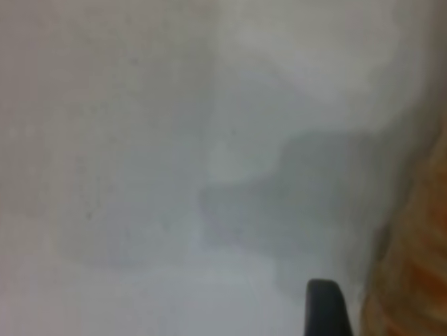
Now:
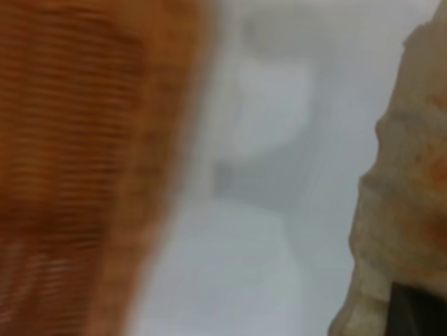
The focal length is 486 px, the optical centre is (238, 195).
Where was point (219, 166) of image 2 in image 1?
[26, 151]
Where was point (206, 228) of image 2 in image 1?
[49, 262]
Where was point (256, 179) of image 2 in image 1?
[106, 162]
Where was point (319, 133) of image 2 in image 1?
[201, 44]
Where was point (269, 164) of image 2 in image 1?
[120, 130]
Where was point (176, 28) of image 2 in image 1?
out of view
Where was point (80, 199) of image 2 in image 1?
out of view
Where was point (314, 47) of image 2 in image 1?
out of view
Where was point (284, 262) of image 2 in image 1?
[207, 297]
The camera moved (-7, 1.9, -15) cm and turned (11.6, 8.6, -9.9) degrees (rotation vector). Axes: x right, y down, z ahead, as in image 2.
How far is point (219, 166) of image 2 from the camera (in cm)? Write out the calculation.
Same point in image 1: (26, 151)
Lens distortion: small
Corrected for the turn = (26, 151) rotated by (-11.6, -8.6, 9.9) degrees = (-63, 205)
Shift in x = -63 - 219 = -282 px
Pixels from centre = -63 - 238 = -301 px
Depth = (focal length · move right - pixels from centre · move ahead) / shift = (486 · (-7) - (-301) · (-15)) / (-282) = (-3402 - 4515) / (-282) = -7917 / (-282) = 28.1 cm
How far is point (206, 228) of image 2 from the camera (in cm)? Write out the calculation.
Same point in image 1: (49, 262)
Lens distortion: small
Corrected for the turn = (49, 262) rotated by (-11.6, -8.6, 9.9) degrees = (-71, 330)
Shift in x = -71 - 206 = -277 px
Pixels from centre = -71 - 238 = -309 px
Depth = (focal length · move right - pixels from centre · move ahead) / shift = (486 · (-7) - (-309) · (-15)) / (-277) = (-3402 - 4635) / (-277) = -8037 / (-277) = 29.0 cm
